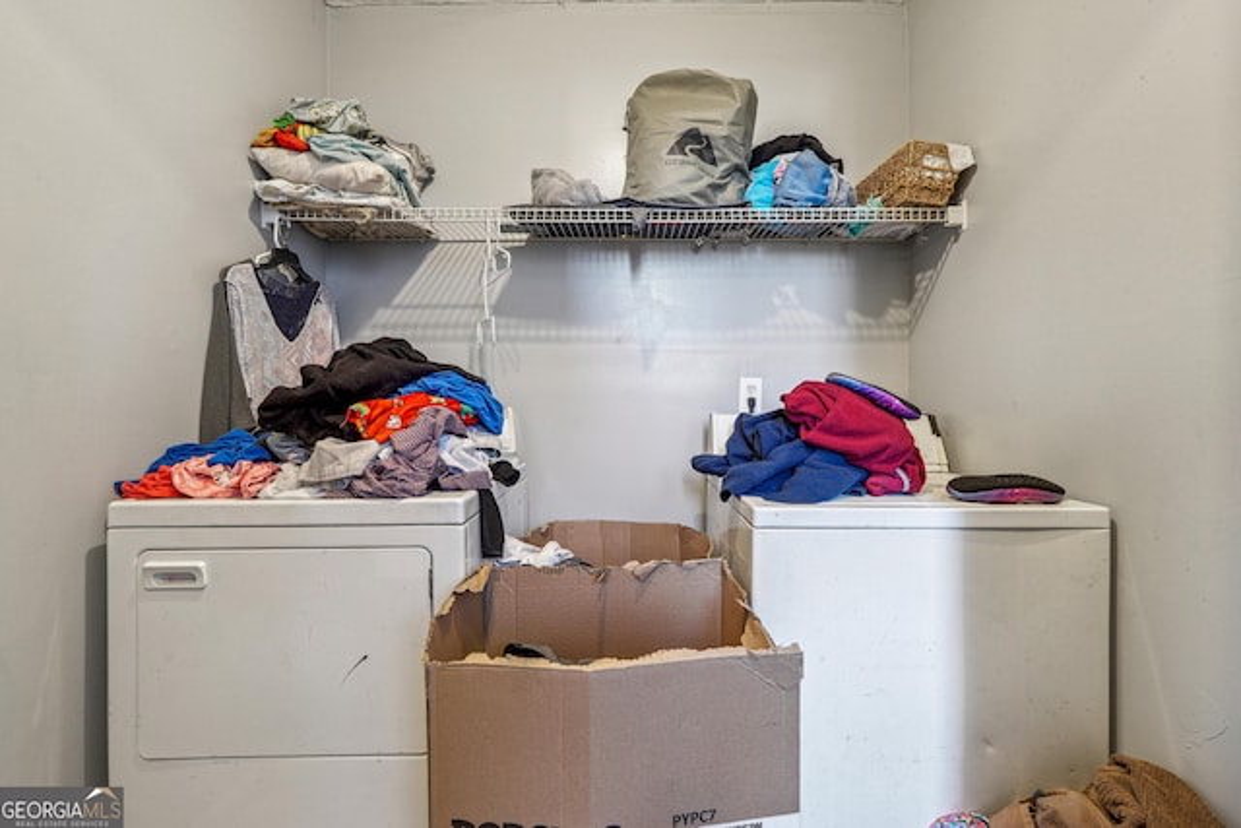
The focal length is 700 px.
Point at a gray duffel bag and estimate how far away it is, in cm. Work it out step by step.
Pixel: (689, 138)
Edge pixels: (658, 202), (720, 74)
Size in pixels = sqrt((720 - 658)**2 + (202 - 74)**2) = 142 px
True size ~ 35.5 cm
Distance from the camera = focal length * true size / size in pixels = 700 * 35.5 / 142 = 175.0 cm
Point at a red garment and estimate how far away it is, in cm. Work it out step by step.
Pixel: (858, 435)
Edge pixels: (792, 390), (925, 483)
Size in pixels = sqrt((925 - 792)**2 + (483 - 390)**2) = 162 px
True size ~ 33.3 cm
Distance from the camera = focal length * true size / size in pixels = 700 * 33.3 / 162 = 143.9 cm
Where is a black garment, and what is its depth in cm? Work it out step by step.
Pixel: (346, 386)
Edge pixels: (258, 423), (464, 369)
Size in pixels = sqrt((464 - 258)**2 + (423 - 369)**2) = 213 px
True size ~ 44.2 cm
Distance from the camera = focal length * true size / size in pixels = 700 * 44.2 / 213 = 145.3 cm
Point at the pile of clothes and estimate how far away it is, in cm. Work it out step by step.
Pixel: (350, 435)
Edge pixels: (117, 485), (501, 408)
Size in pixels = sqrt((501 - 117)**2 + (485 - 408)**2) = 392 px
True size ~ 79.6 cm
Distance from the camera = focal length * true size / size in pixels = 700 * 79.6 / 392 = 142.1 cm
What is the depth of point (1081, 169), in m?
1.36
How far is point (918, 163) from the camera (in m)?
1.72
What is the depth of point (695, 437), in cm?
213.2
